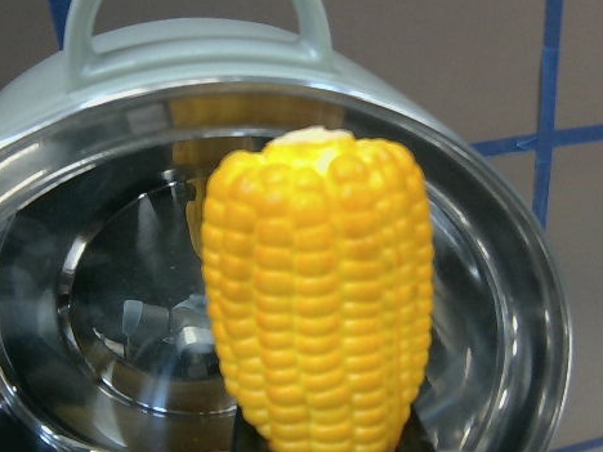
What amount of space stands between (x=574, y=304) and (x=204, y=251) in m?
0.339

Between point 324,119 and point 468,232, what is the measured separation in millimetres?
69

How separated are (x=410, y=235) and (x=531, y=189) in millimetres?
258

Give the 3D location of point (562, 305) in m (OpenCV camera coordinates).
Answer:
(0.090, 0.027, 0.210)

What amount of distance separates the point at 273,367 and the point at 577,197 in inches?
11.68

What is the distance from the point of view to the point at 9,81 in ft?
0.844

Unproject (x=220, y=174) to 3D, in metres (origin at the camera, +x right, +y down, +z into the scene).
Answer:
(-0.015, -0.010, 0.113)

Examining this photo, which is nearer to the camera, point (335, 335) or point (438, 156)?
point (335, 335)

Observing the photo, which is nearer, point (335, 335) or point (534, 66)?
point (335, 335)

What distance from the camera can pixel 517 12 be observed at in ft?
0.992

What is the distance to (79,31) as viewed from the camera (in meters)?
0.154

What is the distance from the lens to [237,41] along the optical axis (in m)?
0.164

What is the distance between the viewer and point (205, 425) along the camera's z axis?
29.5 cm

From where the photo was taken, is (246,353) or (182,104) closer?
(246,353)

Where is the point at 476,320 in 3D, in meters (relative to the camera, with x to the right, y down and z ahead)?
(0.065, 0.035, 0.227)

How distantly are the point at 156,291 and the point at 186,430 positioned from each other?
73 mm

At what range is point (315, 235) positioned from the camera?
11.0 centimetres

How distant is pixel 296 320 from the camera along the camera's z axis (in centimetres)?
11.4

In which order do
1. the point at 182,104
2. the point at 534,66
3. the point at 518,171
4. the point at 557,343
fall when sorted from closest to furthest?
the point at 182,104 → the point at 557,343 → the point at 534,66 → the point at 518,171

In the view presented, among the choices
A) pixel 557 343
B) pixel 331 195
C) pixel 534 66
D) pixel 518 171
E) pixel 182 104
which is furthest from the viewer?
pixel 518 171

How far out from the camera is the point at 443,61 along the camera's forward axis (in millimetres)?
303

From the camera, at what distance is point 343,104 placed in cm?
15.9

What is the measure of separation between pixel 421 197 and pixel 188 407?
215mm
